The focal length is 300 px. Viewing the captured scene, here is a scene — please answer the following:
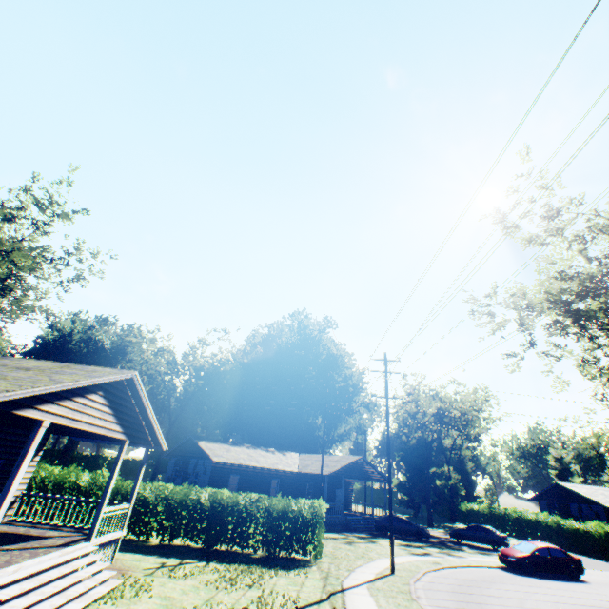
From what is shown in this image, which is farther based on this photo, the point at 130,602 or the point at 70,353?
the point at 70,353

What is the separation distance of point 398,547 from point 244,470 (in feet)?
48.9

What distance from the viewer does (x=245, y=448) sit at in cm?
3422

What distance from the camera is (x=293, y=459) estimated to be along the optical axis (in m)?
36.9

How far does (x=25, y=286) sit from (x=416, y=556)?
47.1 m

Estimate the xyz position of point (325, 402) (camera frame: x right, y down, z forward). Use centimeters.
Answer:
(177, 813, 2512)

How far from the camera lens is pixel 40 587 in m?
8.18

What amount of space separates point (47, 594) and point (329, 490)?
3343 cm

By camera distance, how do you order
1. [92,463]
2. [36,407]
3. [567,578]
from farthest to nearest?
[92,463]
[567,578]
[36,407]

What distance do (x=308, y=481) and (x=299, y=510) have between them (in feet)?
64.5

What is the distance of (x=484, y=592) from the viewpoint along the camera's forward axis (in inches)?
567

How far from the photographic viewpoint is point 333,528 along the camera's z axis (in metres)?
29.0

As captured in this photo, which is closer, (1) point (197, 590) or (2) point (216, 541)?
(1) point (197, 590)

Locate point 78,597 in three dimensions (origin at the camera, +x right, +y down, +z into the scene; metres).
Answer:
(-6.59, 8.53, 8.88)

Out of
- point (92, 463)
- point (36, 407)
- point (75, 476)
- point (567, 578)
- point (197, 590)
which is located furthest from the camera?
point (92, 463)

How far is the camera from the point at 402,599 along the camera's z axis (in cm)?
1188

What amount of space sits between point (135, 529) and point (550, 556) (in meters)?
25.5

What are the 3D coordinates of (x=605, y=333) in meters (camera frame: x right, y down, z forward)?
(17.65, 1.70, 17.84)

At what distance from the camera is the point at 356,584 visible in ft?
42.9

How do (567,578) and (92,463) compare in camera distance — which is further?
(92,463)

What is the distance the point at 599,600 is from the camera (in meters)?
15.1

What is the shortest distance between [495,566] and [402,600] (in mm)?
13389

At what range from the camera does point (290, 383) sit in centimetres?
4931
